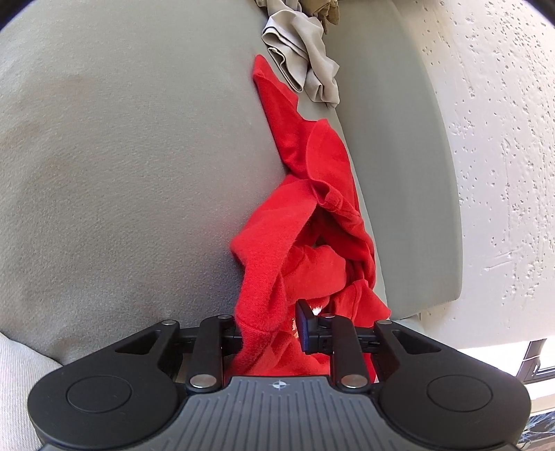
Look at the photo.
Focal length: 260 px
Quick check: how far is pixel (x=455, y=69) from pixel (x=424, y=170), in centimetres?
33.5 cm
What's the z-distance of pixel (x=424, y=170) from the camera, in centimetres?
51.6 cm
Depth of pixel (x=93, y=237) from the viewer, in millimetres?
85 mm
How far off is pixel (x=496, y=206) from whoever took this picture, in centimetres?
55.4 cm
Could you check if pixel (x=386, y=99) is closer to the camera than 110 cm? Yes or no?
yes
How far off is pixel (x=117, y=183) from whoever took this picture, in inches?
3.8 in
